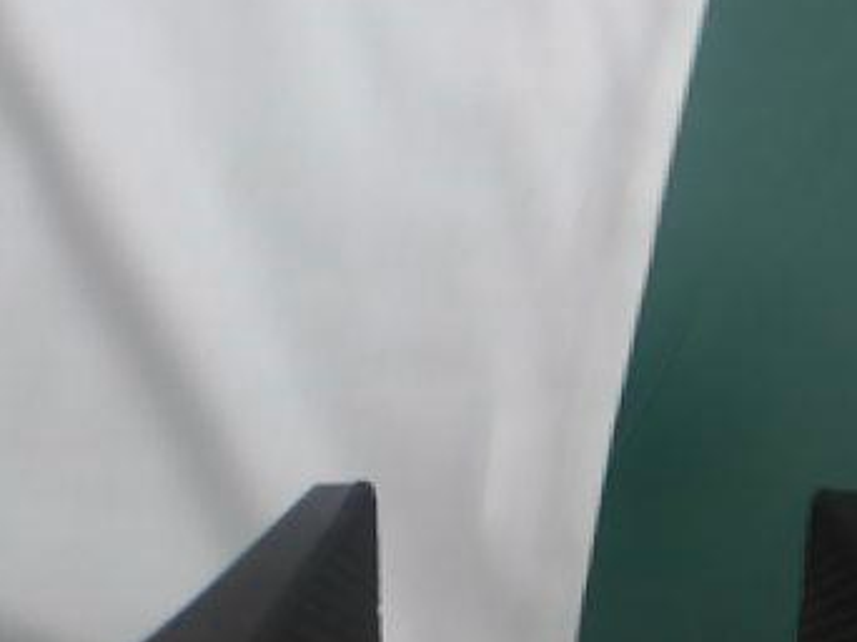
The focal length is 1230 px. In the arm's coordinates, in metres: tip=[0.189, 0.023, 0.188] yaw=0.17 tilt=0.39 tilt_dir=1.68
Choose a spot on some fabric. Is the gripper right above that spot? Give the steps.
Fabric: pixel (234, 51)
Where the gripper would land: (569, 439)
Error right in the picture ~ -0.061 m
Error up in the picture ~ 0.069 m
Picture right, in the arm's axes = (cos(yaw), sin(yaw)) = (cos(0.17), sin(0.17)) = (0.986, 0.169)
Picture up, in the arm's axes = (-sin(yaw), cos(yaw)) = (-0.169, 0.986)
Move = error right * picture right + error up * picture up = -0.061 * (0.986, 0.169) + 0.069 * (-0.169, 0.986) = (-0.072, 0.058) m
Target = tip + move = (0.189, 0.023) + (-0.072, 0.058) = (0.117, 0.081) m
Length of the move = sqrt((-0.072)**2 + 0.058**2) = 0.092 m
Lined up (within 0.02 m)? 0.092 >= 0.02, so no
